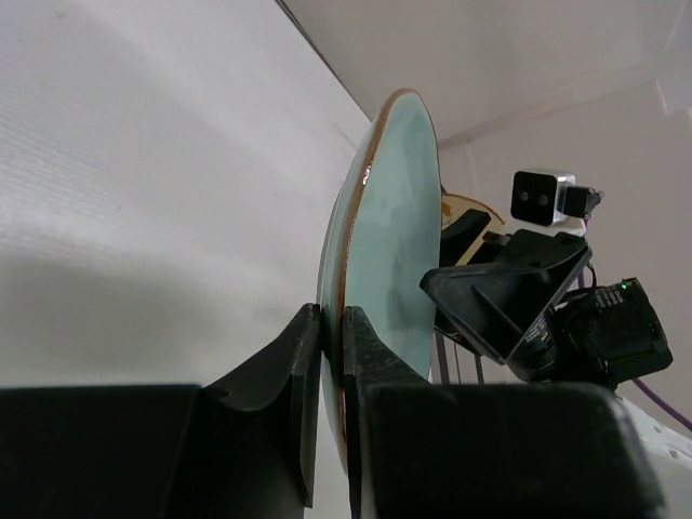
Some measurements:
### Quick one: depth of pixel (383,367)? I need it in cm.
8.8 centimeters from the camera.

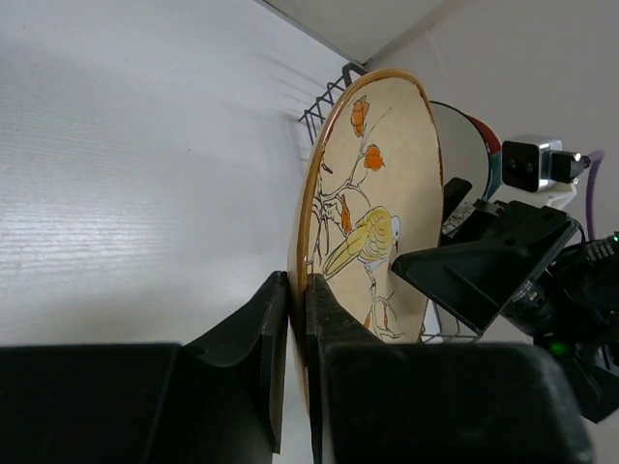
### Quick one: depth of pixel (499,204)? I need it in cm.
32.0 centimeters from the camera.

